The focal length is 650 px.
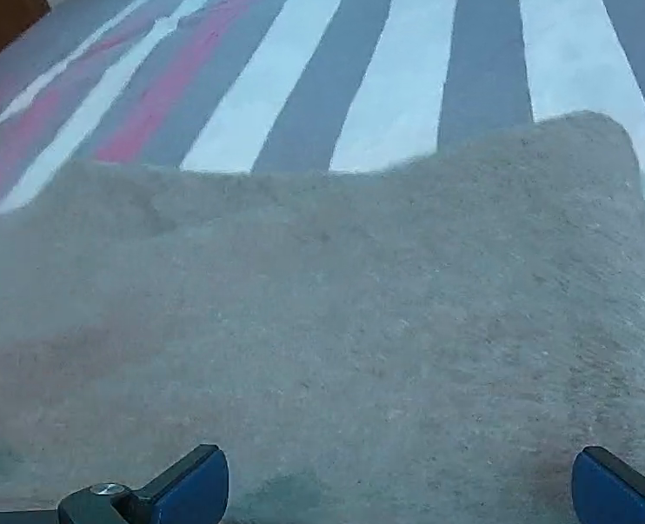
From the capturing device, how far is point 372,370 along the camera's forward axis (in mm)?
176

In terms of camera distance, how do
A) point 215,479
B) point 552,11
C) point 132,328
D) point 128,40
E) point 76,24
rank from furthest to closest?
point 76,24
point 128,40
point 552,11
point 132,328
point 215,479

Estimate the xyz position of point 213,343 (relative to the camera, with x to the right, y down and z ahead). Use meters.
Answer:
(-0.036, 0.026, 0.211)

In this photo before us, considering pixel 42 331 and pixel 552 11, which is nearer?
pixel 42 331

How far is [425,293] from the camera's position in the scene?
0.621 feet

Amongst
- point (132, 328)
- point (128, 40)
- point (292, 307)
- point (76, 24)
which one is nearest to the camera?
point (292, 307)

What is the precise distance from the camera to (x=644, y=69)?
0.964 ft

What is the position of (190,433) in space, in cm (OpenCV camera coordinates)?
(-3.9, 4.9, 18.3)

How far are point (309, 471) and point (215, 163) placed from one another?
0.787ft

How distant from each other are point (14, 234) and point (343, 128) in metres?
0.210

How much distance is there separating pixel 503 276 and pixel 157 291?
0.451 ft

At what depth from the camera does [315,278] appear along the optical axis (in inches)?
8.31

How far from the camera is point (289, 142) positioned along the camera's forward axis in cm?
35.3

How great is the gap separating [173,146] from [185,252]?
0.543 ft

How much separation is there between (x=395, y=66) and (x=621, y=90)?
144mm

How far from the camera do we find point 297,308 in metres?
0.204

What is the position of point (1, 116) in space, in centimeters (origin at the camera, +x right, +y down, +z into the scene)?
(-38.6, -17.4, 70.1)

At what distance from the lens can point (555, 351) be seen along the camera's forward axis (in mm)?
168

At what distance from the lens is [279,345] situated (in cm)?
19.6

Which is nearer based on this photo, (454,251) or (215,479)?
(215,479)

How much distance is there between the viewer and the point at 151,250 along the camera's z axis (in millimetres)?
288

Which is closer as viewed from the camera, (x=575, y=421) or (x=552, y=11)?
(x=575, y=421)

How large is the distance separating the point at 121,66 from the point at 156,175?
1.115 feet
